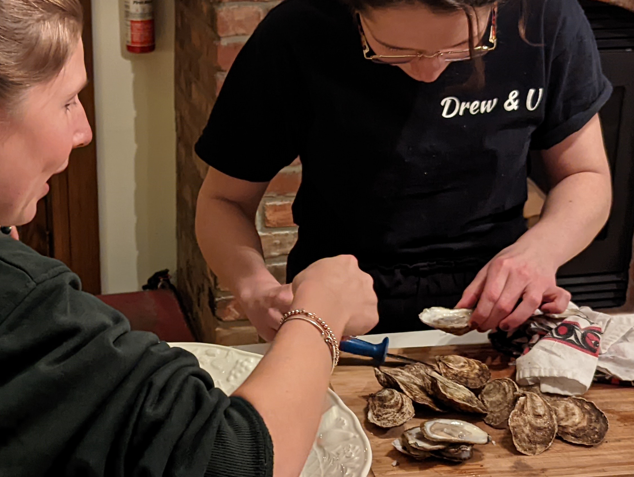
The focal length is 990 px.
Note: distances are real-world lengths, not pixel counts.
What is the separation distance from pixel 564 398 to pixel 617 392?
3.5 inches

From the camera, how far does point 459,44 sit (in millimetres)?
1343

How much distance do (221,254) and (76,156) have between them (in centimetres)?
133

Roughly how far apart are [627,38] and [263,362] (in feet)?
6.75

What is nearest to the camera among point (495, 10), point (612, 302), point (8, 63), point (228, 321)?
point (8, 63)

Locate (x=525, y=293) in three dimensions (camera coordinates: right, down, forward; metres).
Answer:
(0.28, 0.07, 1.37)

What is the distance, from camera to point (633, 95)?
109 inches

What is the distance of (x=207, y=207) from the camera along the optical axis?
1596mm

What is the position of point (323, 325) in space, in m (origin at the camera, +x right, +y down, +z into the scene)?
(0.01, 0.09, 1.02)

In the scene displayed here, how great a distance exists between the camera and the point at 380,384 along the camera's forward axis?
1.25 meters

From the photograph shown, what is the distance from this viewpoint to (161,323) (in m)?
2.74

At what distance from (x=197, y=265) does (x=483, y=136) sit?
1263 millimetres

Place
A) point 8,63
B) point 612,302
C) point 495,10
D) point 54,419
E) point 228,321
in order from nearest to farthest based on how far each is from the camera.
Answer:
1. point 54,419
2. point 8,63
3. point 495,10
4. point 228,321
5. point 612,302

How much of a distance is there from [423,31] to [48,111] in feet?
1.76

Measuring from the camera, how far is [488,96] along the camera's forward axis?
1541mm

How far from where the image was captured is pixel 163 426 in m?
0.78

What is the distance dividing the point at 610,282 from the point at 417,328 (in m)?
1.53

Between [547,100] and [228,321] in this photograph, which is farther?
[228,321]

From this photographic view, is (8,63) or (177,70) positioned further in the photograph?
(177,70)

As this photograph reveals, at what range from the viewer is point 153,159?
2.83 meters

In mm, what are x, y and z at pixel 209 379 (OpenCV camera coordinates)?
(-96, 126, 881)

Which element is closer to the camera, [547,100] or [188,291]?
[547,100]

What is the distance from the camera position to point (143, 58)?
2.73 m
